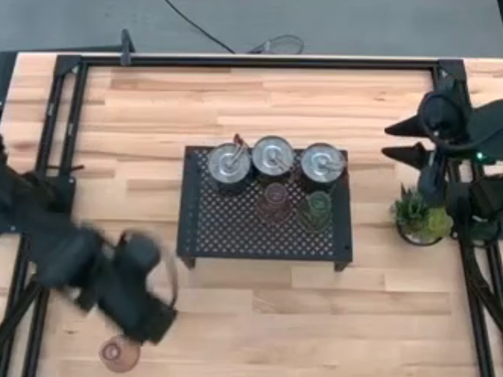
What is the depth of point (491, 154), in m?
0.58
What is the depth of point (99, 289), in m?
0.56
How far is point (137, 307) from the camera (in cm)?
53.9
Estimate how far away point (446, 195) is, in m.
0.59
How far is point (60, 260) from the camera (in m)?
0.52
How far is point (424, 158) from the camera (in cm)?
62.0
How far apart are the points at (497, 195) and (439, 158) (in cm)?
34.4
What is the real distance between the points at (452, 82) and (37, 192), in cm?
73.0
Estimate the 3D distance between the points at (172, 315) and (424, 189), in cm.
37.0
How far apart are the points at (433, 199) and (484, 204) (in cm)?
38.3
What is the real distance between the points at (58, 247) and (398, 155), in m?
0.44
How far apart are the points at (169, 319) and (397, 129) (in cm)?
41.0
